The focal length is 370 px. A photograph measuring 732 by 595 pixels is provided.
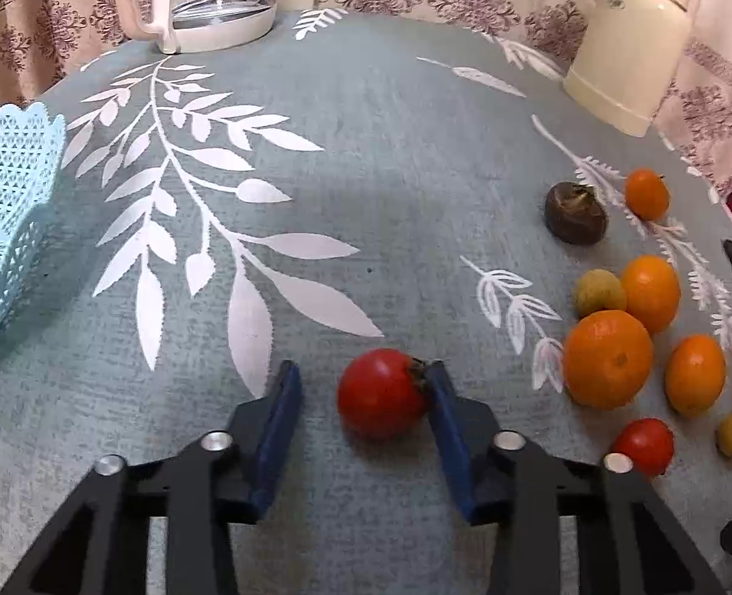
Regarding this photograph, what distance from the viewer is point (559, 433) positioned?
12.4cm

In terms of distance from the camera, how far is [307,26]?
1.159ft

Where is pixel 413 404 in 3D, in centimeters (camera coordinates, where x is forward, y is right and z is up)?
(10.9, 1.4, -3.2)

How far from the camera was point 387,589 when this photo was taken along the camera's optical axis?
0.086m

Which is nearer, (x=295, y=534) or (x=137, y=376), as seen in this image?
(x=295, y=534)

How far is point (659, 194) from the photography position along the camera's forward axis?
0.200 m

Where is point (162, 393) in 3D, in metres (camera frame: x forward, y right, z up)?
(0.114, -0.072, -0.035)

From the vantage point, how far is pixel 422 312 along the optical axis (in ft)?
0.490

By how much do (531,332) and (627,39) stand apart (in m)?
0.368

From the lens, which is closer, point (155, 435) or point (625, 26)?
point (155, 435)

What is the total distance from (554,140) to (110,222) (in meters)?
0.312

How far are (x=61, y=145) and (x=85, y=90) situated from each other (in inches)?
7.94

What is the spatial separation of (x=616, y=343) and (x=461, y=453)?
0.268ft

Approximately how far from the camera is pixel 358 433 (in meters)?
0.116

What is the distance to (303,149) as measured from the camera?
0.203m

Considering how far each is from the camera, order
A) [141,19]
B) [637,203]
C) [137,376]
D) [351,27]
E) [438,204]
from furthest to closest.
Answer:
[351,27] > [141,19] > [637,203] > [438,204] > [137,376]

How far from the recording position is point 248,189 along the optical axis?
178 millimetres

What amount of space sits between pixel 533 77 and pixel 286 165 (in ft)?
1.131

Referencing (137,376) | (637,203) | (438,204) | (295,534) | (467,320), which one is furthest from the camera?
(637,203)

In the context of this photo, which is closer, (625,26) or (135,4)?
(135,4)

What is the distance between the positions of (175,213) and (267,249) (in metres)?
0.055

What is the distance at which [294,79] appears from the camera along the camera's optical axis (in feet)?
0.842

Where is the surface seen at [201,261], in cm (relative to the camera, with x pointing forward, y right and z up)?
(15.0, -7.1, 1.5)
